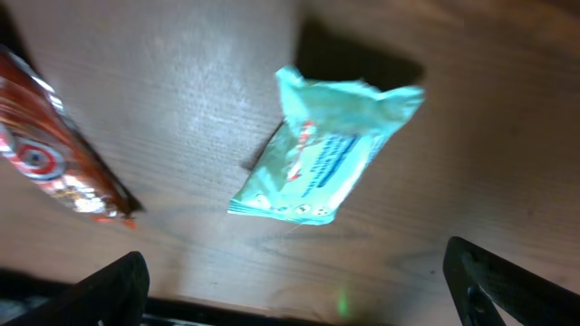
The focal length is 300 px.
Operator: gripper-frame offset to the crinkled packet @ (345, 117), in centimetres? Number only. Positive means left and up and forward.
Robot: -3.1, 2.8, 8.1
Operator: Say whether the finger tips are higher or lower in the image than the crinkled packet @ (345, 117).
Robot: lower
